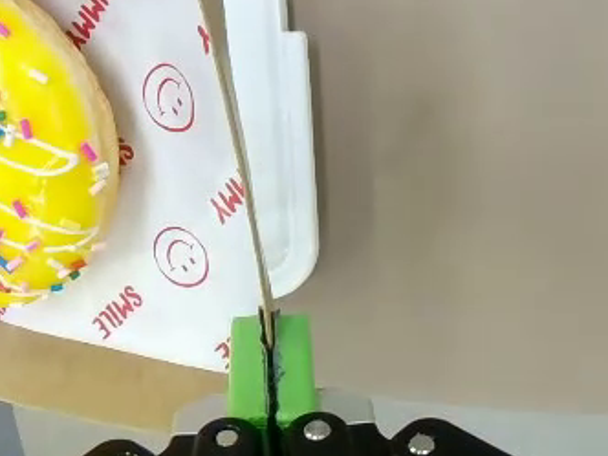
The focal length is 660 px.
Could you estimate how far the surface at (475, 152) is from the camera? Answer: 40.4 centimetres
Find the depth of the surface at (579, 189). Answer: 38.9 centimetres
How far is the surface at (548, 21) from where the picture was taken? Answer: 36.4 centimetres
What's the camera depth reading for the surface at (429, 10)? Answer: 38.5 centimetres
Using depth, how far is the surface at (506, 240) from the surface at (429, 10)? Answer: 15.3 centimetres
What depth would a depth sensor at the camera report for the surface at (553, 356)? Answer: 42.8 centimetres
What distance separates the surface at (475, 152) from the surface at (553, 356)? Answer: 15.1 centimetres
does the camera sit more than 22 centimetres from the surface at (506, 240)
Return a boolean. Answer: true
